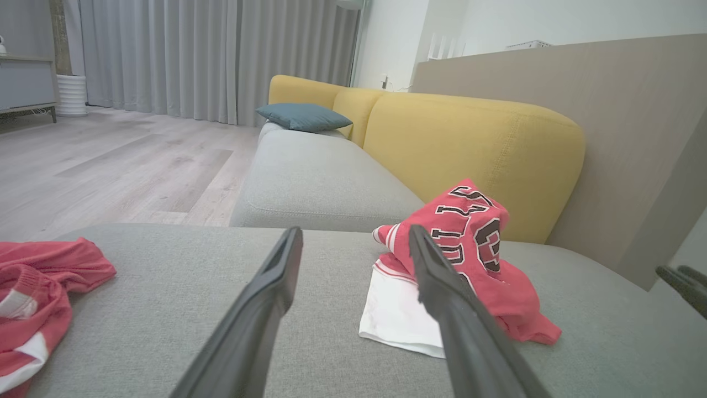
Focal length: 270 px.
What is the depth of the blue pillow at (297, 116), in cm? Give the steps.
Physical size ~ 54.2 cm
Edge pixels: (264, 116), (346, 118)
Size in pixels = sqrt((346 - 264)**2 + (118 - 116)**2) = 82 px
Depth = focal length * physical size / size in pixels = 270 * 54.2 / 82 = 178.5 cm
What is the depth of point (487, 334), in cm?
6.1
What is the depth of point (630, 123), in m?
0.639
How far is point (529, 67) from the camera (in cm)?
93.6
